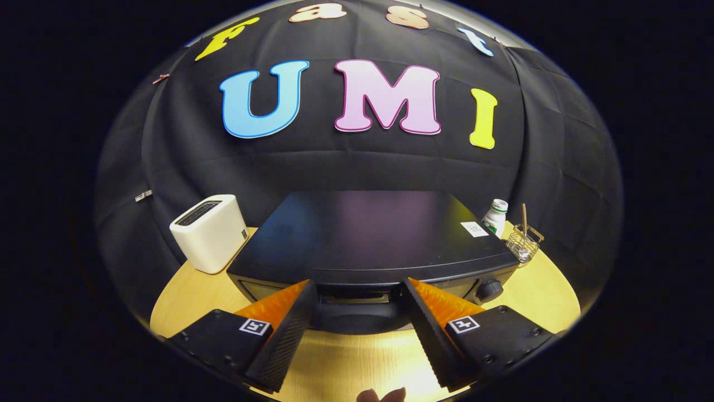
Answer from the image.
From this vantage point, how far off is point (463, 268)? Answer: The depth is 5.6in.
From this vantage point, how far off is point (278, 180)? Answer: The depth is 21.5in.
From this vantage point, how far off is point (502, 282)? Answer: The depth is 6.1in.
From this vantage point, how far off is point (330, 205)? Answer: The depth is 10.1in.
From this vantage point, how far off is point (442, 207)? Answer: The depth is 10.1in.
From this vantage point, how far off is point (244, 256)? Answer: The depth is 5.9in.
